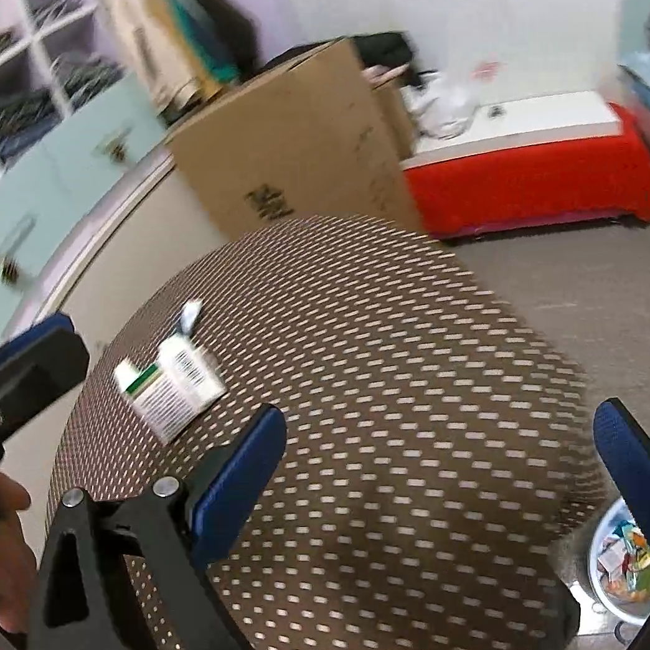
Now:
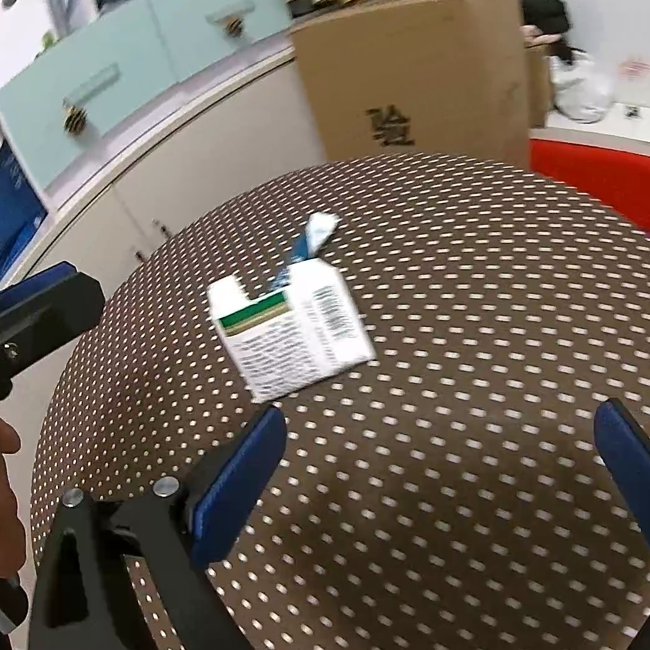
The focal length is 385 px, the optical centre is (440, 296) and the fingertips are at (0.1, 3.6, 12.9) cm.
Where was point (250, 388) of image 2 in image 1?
[156, 432]
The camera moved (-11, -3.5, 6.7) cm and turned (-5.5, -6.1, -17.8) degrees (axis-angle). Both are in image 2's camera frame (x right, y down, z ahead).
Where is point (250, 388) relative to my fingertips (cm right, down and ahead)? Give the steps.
Match in image 1: (156, 432)
Lens distortion: too large to triangulate
Estimated depth: about 19.3 cm
Right of the camera: about -10.7 cm
Down from the camera: about 5.2 cm
From the fingertips = (right, down, depth) - fingertips = (-10.7, 5.2, 19.3) - (0.1, 3.6, 12.9) = (-10.8, 1.6, 6.4) cm
Would closing now pinch that exact spot? no
